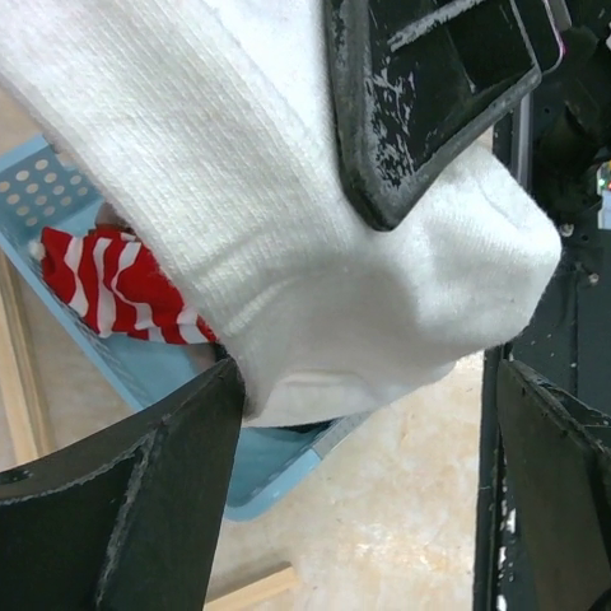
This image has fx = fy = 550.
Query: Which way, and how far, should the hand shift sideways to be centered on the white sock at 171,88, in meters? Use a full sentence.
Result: With respect to the gripper tips, the lateral displacement of the white sock at 171,88 is 0.030 m left.
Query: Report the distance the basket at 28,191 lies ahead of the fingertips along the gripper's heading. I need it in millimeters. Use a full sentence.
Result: Measured along the approach axis, the fingertips are short of the basket at 28,191 by 237 mm.
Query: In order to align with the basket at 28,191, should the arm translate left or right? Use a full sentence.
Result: Measured against the claw, the basket at 28,191 lies left.
